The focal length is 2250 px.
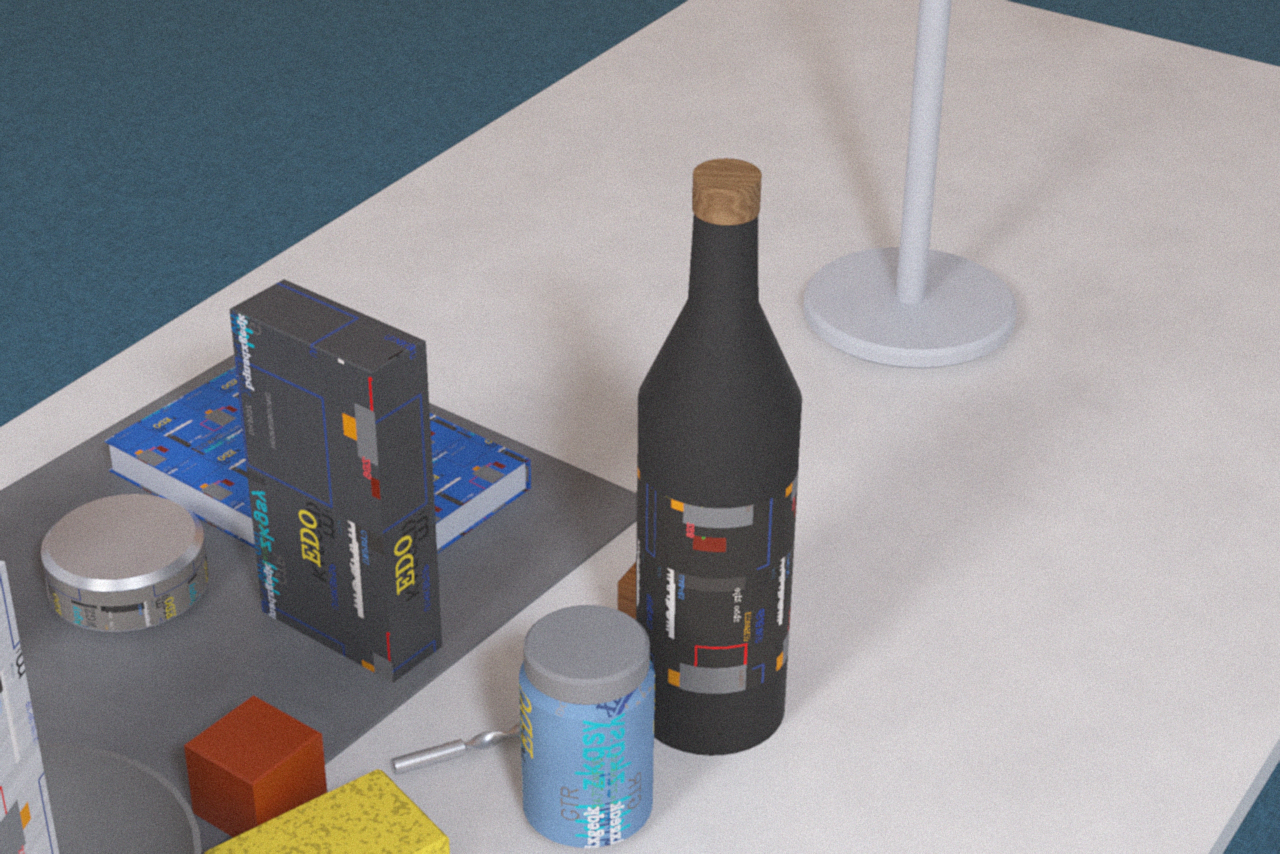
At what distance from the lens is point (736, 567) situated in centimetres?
104.6

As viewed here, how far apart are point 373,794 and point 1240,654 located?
0.460m

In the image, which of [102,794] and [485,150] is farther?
[485,150]

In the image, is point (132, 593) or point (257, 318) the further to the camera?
point (132, 593)

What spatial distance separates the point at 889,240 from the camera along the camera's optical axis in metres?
1.548

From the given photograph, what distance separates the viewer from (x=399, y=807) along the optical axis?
41.01 inches

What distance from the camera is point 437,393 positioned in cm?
138.2

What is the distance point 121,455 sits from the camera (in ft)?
4.236

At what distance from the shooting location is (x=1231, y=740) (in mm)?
1121

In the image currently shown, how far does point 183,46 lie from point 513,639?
100.73 inches

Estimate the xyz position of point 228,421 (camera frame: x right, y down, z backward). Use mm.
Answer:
(-240, -3, -1310)

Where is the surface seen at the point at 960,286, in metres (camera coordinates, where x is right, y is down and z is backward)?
(0.209, -0.092, -1.468)

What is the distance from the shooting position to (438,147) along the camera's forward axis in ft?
10.708

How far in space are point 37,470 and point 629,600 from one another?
1.219 ft

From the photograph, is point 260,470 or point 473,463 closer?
point 260,470

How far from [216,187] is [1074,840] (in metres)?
2.303

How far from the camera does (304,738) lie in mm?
1046
